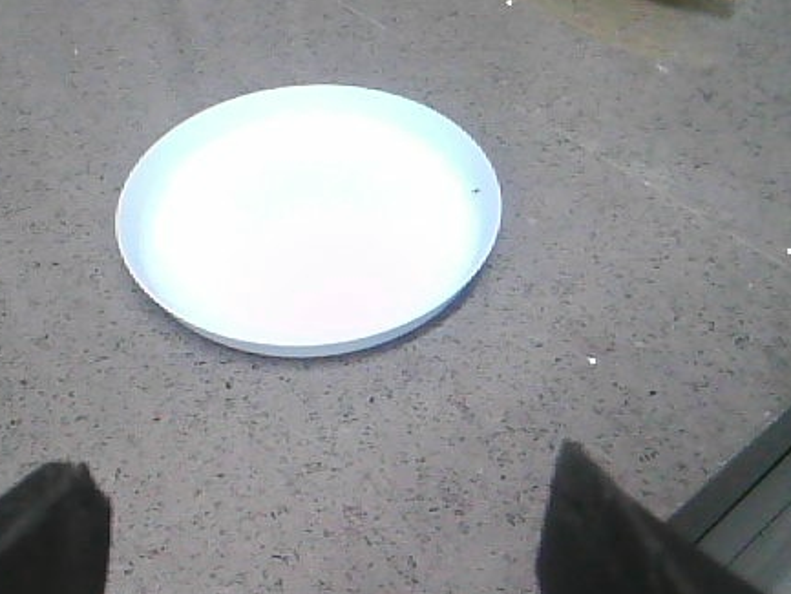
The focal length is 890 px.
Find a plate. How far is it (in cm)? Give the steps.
Position in the image: (305, 220)
Edges: (116, 220), (499, 220)
Size in pixels = 499 - 116 = 383 px
Physical size ≈ 18.2 cm
Depth = focal length * physical size / size in pixels = 890 * 18.2 / 383 = 42.3 cm
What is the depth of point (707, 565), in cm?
8.7
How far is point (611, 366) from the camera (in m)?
0.381
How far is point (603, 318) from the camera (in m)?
0.397
